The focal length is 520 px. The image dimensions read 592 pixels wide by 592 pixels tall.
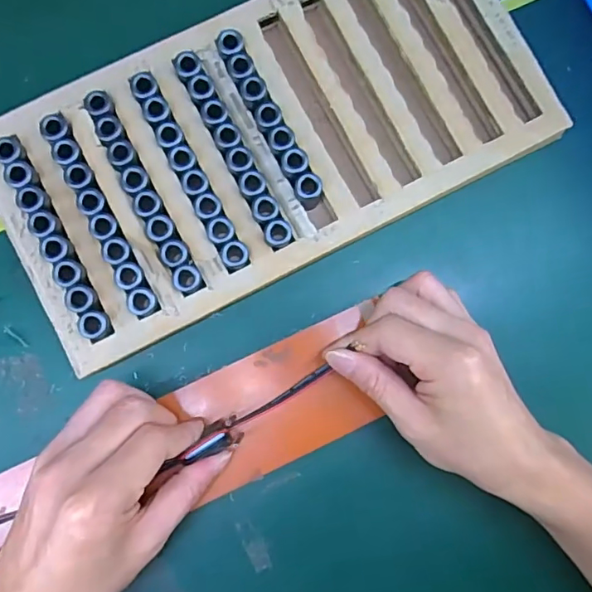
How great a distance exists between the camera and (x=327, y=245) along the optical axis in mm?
337

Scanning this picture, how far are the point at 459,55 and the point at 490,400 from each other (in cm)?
22.9

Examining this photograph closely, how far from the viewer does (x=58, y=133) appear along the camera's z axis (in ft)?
1.09

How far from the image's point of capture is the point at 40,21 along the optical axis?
391 mm

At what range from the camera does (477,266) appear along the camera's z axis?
14.69 inches

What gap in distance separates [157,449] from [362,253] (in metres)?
0.18

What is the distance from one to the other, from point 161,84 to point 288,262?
142 mm

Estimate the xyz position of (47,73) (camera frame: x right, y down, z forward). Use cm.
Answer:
(-18.7, -16.8, 39.6)

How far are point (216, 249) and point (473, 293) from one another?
183mm

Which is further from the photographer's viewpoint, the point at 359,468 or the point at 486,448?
the point at 359,468

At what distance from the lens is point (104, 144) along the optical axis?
0.33m

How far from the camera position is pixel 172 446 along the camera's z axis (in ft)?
0.97

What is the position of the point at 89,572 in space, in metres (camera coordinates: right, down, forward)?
(-0.103, 0.138, 0.262)

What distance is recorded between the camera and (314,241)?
338 millimetres

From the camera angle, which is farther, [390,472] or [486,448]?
[390,472]

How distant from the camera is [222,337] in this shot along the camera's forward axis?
35.6 cm

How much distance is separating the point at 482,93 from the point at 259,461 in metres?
0.28

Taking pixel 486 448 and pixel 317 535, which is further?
pixel 317 535

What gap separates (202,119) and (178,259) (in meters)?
0.09

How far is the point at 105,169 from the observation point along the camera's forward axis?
332 mm

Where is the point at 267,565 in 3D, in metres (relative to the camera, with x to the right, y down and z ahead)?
(-0.019, 0.175, 0.340)
